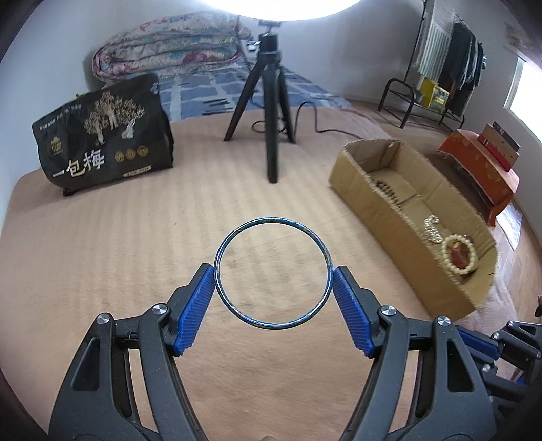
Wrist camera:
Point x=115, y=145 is 2.4 inches above the work surface.
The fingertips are 2.6 inches off the work surface.
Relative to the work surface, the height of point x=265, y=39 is 7.1 inches.
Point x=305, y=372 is 0.0 inches above the work surface.
